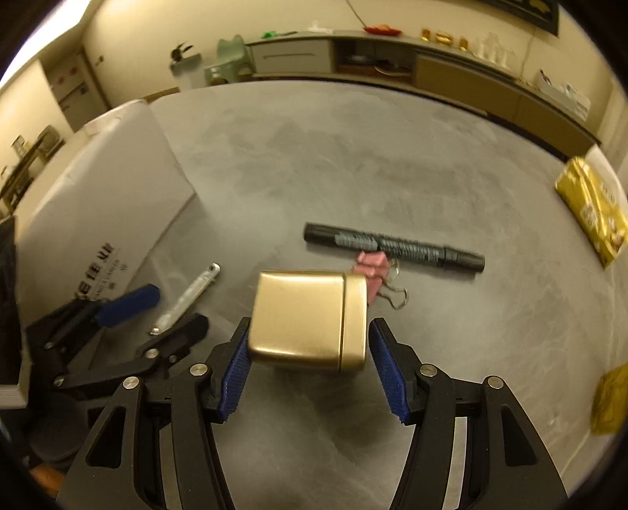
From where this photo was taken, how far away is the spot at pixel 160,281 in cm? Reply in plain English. Maybe 17.9 cm.
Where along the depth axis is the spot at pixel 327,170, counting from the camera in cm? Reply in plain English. About 22.2 cm.
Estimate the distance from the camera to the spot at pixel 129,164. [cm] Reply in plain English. Close to 14.2 cm.
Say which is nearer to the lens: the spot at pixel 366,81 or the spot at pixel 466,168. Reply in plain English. the spot at pixel 466,168
